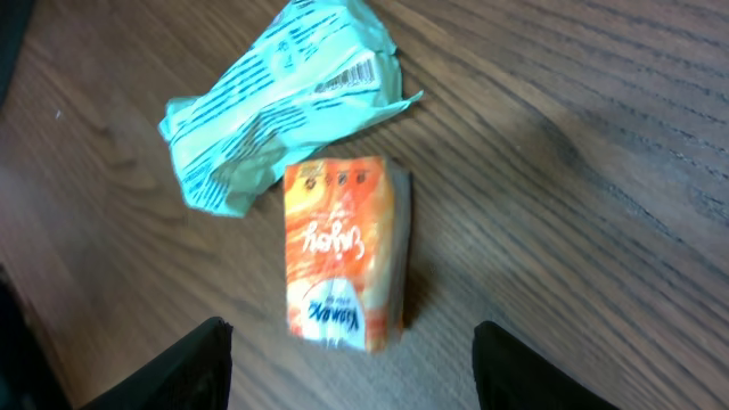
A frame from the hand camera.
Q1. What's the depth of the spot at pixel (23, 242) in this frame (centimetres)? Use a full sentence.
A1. Measured from the camera, the spot at pixel (23, 242) is 32.3cm away.

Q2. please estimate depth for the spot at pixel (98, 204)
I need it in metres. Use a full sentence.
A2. The spot at pixel (98, 204) is at a depth of 0.270m.

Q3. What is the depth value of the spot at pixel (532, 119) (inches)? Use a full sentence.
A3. Relative to the camera, the spot at pixel (532, 119) sits at a depth of 5.4in.

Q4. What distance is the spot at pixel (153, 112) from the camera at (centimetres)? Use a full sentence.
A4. Relative to the camera, the spot at pixel (153, 112) sits at a depth of 23.8cm.

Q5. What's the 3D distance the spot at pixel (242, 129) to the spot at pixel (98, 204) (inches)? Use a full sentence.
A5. The spot at pixel (98, 204) lies at a distance from the spot at pixel (242, 129) of about 7.3in.

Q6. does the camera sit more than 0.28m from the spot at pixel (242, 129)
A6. No

